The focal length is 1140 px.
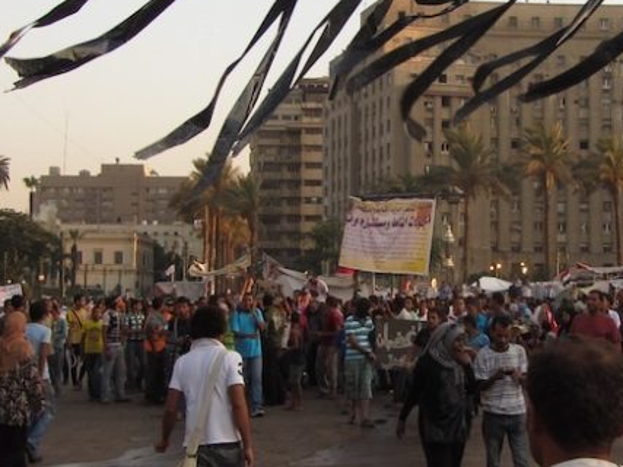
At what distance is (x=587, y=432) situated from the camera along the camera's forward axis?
2.46 m

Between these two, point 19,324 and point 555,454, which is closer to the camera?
point 555,454

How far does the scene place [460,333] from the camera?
931 cm

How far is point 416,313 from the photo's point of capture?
2230 cm

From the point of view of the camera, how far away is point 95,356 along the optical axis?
20488 millimetres

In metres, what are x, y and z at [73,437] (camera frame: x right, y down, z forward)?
(-3.09, 2.67, 15.30)

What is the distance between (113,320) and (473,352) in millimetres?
12679

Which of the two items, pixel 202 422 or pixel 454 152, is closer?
pixel 202 422

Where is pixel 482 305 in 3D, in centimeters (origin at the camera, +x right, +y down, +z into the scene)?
(259, 110, 1715)

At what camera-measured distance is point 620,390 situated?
8.40 feet

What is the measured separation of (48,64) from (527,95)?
9.54 feet

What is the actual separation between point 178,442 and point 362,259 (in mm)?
8874

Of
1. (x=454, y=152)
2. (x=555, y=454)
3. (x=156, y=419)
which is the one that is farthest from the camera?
(x=454, y=152)

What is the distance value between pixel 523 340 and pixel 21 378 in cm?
873

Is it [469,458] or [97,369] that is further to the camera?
[97,369]

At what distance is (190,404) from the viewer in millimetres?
7202

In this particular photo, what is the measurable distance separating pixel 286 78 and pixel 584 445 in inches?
194

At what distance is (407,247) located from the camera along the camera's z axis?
21837 mm

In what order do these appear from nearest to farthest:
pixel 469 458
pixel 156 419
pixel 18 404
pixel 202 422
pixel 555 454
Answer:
pixel 555 454, pixel 202 422, pixel 18 404, pixel 469 458, pixel 156 419

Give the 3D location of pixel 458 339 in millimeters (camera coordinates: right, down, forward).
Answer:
(1201, 863, 9232)

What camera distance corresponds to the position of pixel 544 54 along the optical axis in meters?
7.50

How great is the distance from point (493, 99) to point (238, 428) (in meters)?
2.73

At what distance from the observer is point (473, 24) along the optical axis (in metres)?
7.30
